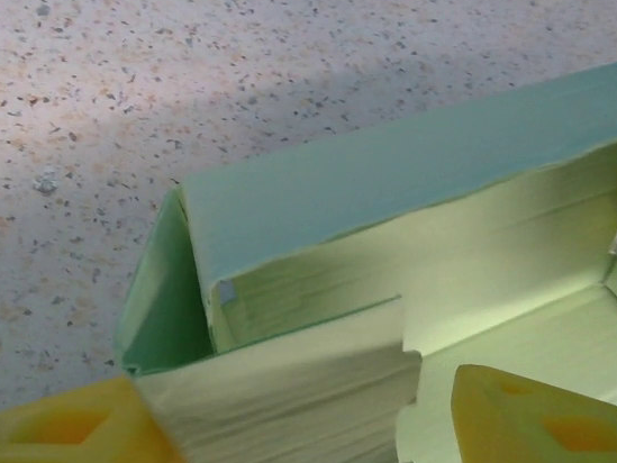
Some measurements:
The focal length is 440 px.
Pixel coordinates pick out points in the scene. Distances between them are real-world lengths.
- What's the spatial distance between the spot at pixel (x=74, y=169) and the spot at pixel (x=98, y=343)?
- 6.2 centimeters
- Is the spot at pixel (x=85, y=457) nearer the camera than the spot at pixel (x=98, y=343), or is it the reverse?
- the spot at pixel (x=85, y=457)
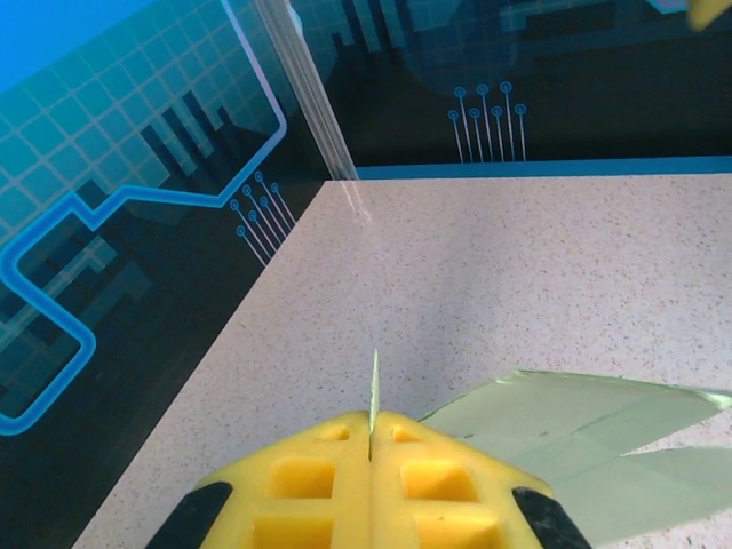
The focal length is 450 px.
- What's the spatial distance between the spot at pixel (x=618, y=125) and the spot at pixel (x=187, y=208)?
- 64.4 centimeters
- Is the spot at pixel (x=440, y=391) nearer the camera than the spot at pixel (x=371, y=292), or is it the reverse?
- the spot at pixel (x=440, y=391)
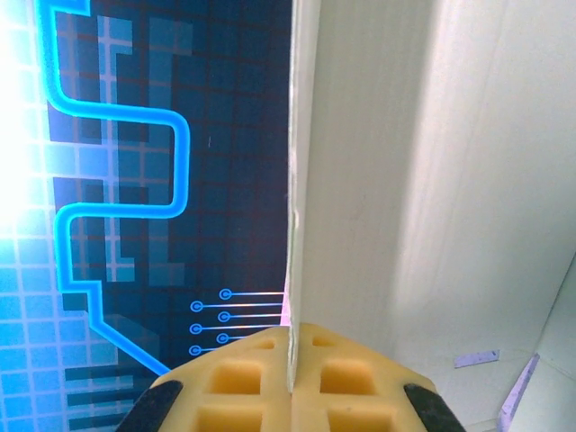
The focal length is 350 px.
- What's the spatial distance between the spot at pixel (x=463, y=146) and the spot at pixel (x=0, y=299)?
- 52.6 centimeters
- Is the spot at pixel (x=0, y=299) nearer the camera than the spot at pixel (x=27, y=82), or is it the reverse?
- the spot at pixel (x=27, y=82)
